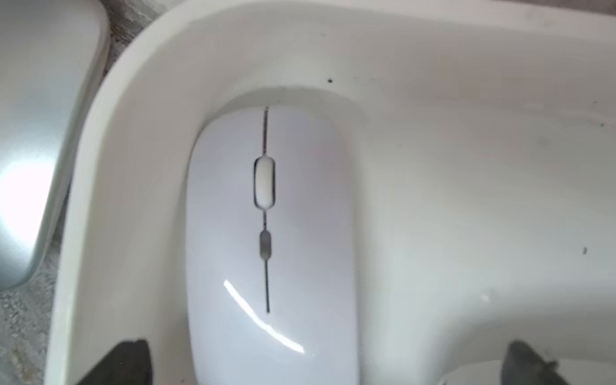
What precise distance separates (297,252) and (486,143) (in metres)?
0.076

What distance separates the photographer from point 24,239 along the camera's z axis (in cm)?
16.6

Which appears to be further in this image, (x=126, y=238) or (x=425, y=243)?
(x=425, y=243)

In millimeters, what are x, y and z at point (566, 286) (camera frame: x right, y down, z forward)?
(92, 30, 164)

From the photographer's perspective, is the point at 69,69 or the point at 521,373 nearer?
the point at 521,373

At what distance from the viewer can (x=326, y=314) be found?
0.150 m

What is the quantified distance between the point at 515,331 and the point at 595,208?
50mm

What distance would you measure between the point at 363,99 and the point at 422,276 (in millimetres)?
64

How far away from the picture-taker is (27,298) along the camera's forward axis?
190mm

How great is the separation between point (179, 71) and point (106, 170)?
0.097ft

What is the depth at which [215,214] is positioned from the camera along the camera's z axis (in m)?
0.151

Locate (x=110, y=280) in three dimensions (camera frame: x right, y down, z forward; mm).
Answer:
(-53, 21, 128)

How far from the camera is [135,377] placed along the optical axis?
9.7 cm

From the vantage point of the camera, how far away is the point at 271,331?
0.154 meters

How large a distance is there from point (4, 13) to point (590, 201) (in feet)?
0.697

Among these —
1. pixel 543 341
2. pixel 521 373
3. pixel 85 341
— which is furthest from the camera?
pixel 543 341

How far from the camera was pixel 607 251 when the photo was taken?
16.0cm

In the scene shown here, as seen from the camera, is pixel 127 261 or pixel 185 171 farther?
pixel 185 171

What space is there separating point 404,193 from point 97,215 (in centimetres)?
9.9

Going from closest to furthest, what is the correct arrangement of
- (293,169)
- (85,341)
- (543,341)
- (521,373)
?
1. (521,373)
2. (85,341)
3. (293,169)
4. (543,341)

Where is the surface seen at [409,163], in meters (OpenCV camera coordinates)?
(0.037, -0.011, 0.162)

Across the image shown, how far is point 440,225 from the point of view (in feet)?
0.539

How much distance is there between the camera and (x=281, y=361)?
0.512 feet
